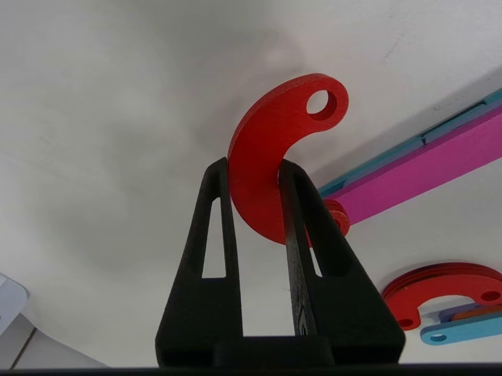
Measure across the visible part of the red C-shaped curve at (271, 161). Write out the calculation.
Actual size ≈ 6.1 cm
Opposite edges: (244, 220), (312, 74)
Size in pixels = √((312 - 244)² + (220 - 74)²) = 161 px
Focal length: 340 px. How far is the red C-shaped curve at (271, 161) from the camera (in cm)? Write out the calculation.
Depth = focal length · actual size / size in pixels = 340 · 6.1 / 161 = 12.9 cm
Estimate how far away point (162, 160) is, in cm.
16.9
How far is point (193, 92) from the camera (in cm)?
14.2
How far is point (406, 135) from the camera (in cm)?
14.2
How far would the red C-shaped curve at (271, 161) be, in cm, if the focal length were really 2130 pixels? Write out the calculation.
Depth = focal length · actual size / size in pixels = 2130 · 6.1 / 161 = 80.7 cm
